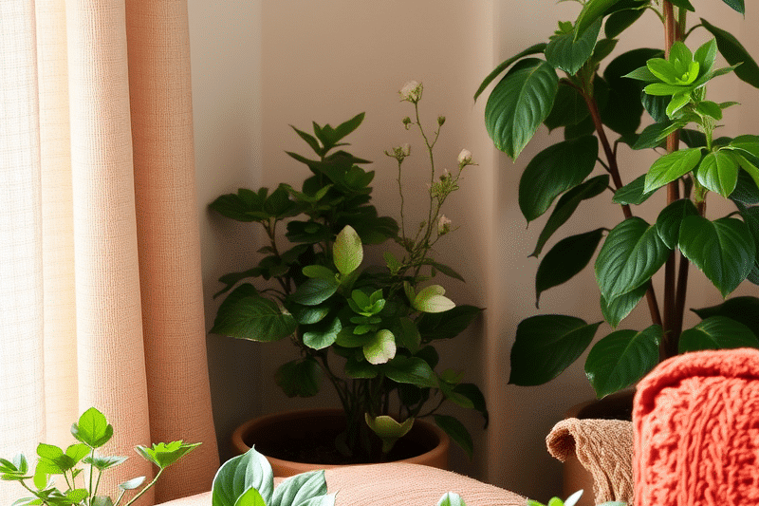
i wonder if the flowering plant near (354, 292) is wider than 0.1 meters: yes
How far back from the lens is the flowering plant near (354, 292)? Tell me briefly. 2.03 meters.
